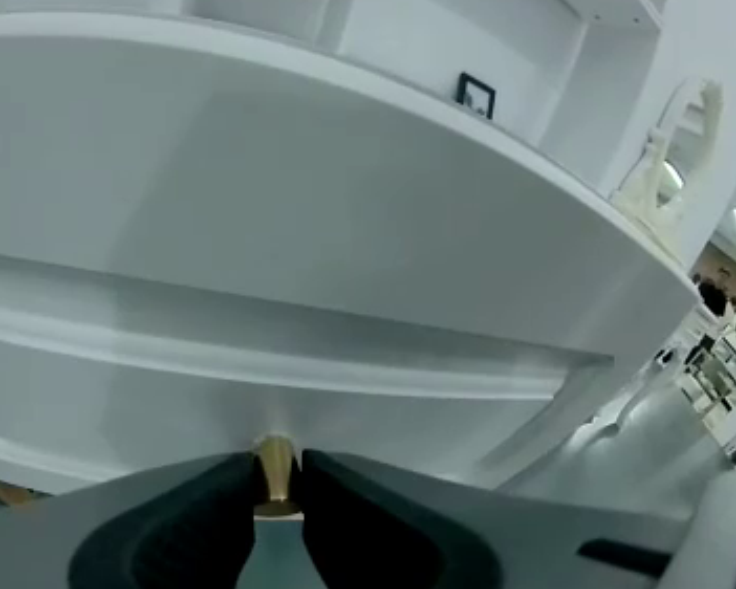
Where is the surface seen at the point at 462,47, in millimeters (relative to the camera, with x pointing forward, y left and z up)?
(718, -273, 624)

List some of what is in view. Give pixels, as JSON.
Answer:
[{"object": "brass knob", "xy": [273, 470]}]

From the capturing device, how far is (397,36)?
65.8cm

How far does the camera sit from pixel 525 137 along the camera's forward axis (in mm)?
929

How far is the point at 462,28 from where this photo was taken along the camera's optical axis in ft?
2.258

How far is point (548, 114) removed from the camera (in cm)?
90.7

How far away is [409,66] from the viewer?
708mm

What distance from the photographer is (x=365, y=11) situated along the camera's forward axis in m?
0.603

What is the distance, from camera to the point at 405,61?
700mm

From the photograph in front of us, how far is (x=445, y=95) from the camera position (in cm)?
77.9

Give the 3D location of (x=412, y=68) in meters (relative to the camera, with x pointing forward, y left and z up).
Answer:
(0.714, -0.134, 0.555)
